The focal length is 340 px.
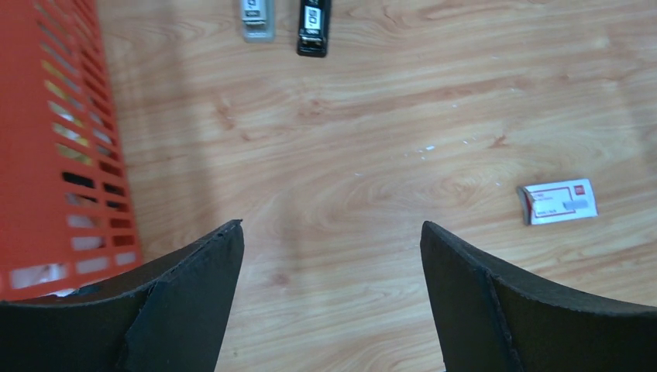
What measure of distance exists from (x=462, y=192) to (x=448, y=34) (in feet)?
0.575

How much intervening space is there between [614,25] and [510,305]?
0.467 m

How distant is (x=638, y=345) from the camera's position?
0.047m

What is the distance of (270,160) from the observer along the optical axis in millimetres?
330

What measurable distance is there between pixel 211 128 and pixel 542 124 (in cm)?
34.6

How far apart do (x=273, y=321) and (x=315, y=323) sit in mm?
39

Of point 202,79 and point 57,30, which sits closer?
point 57,30

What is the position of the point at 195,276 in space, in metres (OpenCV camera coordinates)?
(-0.040, 0.025, 0.097)

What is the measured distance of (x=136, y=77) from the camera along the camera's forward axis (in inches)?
13.17

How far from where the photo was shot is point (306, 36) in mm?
323

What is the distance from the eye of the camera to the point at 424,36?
36.2 centimetres

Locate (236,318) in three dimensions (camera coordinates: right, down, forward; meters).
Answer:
(-0.090, 0.118, 0.305)

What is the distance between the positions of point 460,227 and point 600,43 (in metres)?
0.272

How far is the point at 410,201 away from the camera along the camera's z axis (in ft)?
1.090

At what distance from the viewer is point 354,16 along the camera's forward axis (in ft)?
1.183

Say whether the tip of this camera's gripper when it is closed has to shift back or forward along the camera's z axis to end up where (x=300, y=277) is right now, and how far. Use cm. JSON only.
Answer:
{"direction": "forward", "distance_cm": 16.5}

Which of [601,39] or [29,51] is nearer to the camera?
[29,51]

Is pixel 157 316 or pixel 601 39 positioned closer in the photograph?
pixel 157 316

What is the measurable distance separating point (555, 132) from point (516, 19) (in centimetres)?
13.5

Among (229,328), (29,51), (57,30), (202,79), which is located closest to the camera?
(29,51)

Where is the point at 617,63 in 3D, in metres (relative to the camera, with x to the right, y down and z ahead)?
(0.319, -0.142, 0.372)

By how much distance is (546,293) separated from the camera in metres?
0.074

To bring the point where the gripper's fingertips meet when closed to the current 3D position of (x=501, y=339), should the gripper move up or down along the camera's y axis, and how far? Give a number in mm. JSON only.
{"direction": "down", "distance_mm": 18}

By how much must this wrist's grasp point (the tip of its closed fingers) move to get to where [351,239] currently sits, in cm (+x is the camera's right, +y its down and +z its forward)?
(1.8, 3.1, 17.4)

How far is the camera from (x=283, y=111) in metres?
0.339

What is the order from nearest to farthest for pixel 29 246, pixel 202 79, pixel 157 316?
1. pixel 157 316
2. pixel 29 246
3. pixel 202 79

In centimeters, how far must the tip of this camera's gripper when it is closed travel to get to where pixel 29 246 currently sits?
15.8
